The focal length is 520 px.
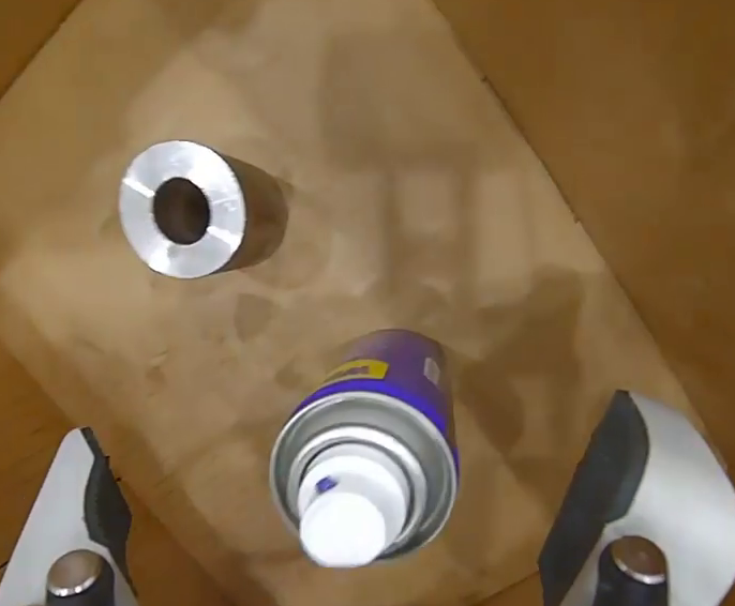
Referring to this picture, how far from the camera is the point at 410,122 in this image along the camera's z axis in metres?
0.194

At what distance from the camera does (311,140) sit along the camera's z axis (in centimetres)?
20.0

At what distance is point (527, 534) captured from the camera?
0.206 meters

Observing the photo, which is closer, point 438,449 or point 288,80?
point 438,449

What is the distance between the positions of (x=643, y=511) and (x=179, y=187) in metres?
0.145

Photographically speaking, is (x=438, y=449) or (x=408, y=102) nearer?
(x=438, y=449)

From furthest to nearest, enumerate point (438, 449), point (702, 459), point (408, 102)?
1. point (408, 102)
2. point (438, 449)
3. point (702, 459)

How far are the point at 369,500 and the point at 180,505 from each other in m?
0.171

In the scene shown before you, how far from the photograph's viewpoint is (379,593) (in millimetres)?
220

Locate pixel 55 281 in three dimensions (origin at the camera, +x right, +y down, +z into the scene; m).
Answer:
(-0.133, -0.008, 0.224)

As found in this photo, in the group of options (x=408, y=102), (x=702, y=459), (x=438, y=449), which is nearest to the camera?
(x=702, y=459)

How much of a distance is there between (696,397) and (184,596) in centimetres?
22.7

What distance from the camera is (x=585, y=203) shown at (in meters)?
0.174

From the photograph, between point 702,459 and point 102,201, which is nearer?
point 702,459

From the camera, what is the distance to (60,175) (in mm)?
216

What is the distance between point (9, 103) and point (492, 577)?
27.9cm

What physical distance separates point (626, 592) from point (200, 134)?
200mm

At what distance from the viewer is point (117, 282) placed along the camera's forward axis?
0.721ft

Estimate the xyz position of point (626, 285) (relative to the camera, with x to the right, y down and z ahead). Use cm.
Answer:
(9.3, -0.6, 18.5)

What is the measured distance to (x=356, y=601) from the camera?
0.223 m

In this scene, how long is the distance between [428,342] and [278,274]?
0.215ft

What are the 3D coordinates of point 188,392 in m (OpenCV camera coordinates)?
(-0.078, 0.040, 0.223)

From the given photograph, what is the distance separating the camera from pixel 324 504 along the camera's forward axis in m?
0.093
